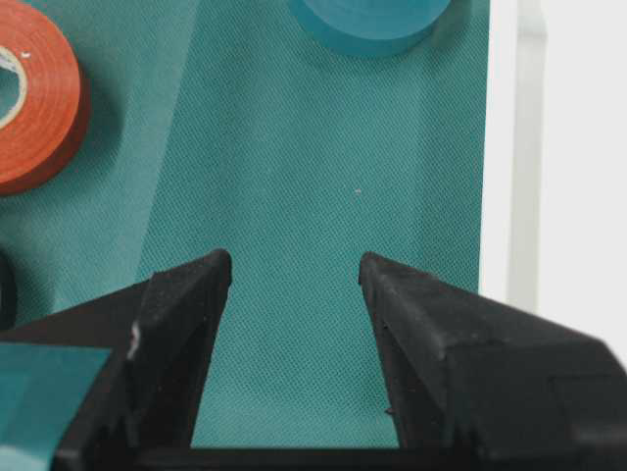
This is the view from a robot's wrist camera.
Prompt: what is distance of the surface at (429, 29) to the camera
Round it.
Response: It's 26 cm away.

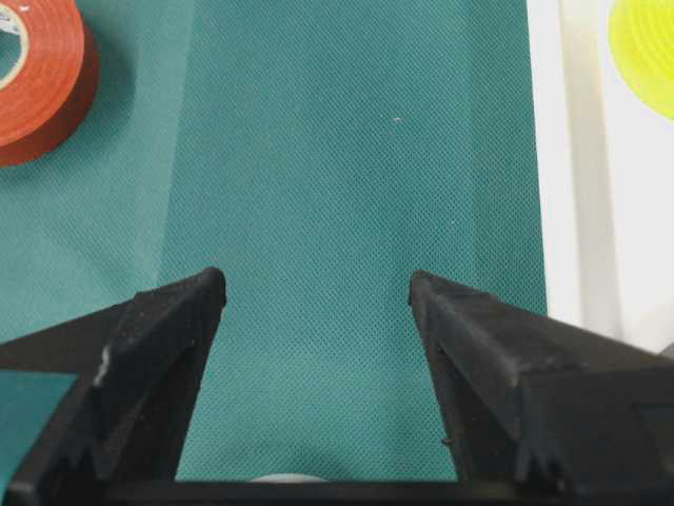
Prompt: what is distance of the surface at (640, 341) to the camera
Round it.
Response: It's 25 cm away.

